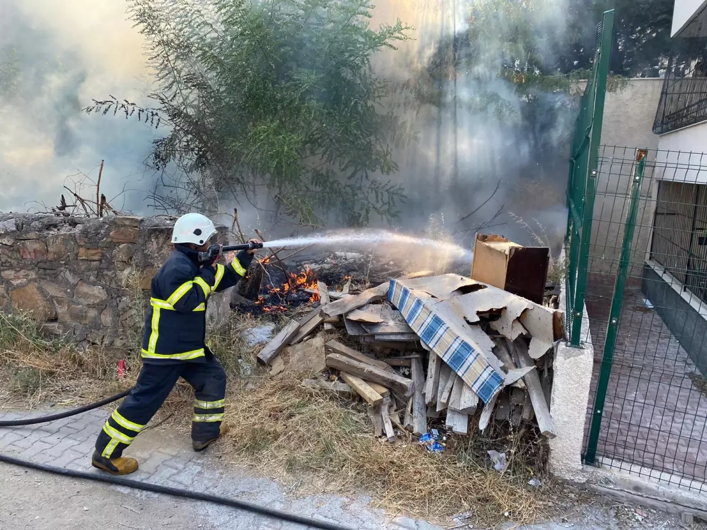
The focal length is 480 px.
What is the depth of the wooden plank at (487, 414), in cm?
349.4
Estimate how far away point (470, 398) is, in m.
3.56
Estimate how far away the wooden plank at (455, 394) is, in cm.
363.9
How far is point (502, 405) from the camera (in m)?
3.60
